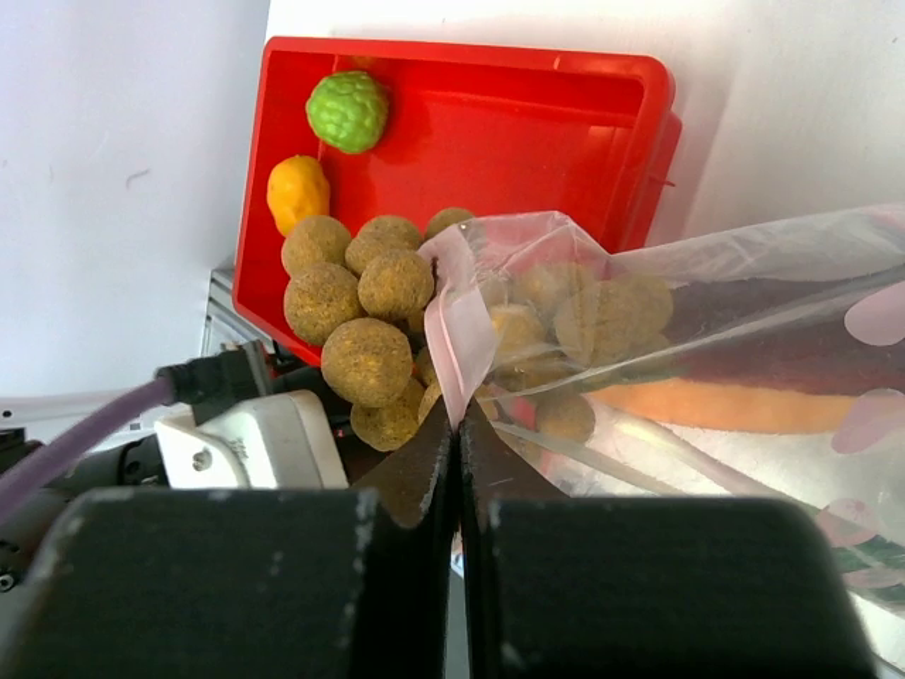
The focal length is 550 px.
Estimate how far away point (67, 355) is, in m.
0.707
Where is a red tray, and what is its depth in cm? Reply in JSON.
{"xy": [538, 128], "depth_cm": 44.2}
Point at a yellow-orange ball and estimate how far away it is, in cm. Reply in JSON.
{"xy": [297, 191], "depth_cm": 56.8}
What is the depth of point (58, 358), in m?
0.701
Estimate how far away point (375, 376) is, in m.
0.167
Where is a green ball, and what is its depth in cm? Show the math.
Position in the image: (348, 111)
Edge pixels: (320, 140), (377, 83)
Span in the image = sqrt((377 - 320)^2 + (140 - 83)^2) = 81 px
Physical span ≈ 7.5 cm
Distance from the camera = focal length * physical span / span in the image = 550 * 7.5 / 81 = 50.9 cm
